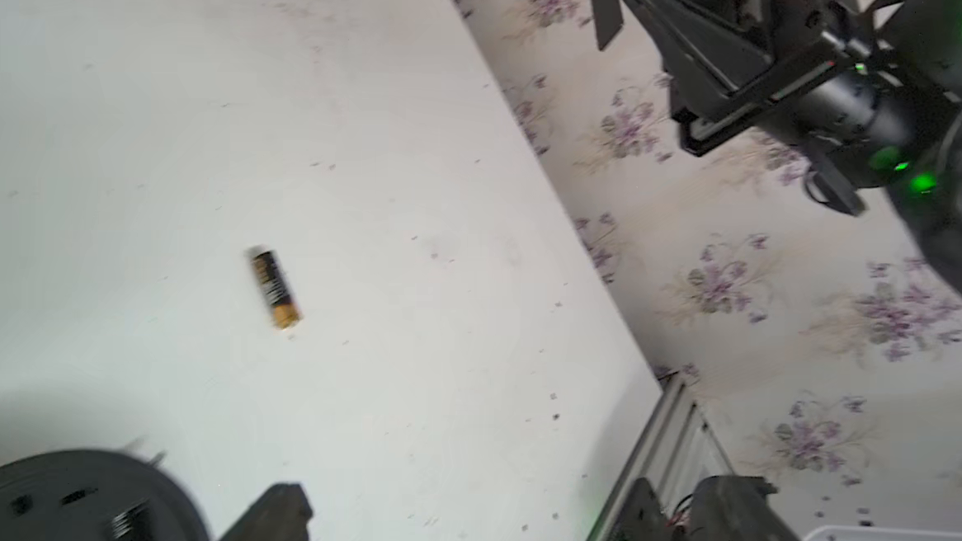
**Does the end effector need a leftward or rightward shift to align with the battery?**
Left.

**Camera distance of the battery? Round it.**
Roughly 37 cm.

